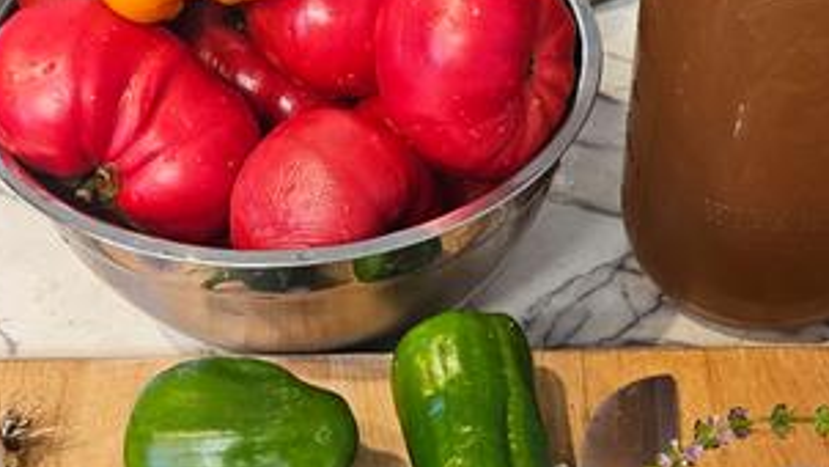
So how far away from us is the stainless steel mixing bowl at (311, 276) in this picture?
612 mm.

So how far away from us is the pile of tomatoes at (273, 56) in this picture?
645 mm.

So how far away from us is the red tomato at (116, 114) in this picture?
608 mm.

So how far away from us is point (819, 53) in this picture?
596 mm.

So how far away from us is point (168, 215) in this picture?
620 mm.

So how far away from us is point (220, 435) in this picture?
594 mm.

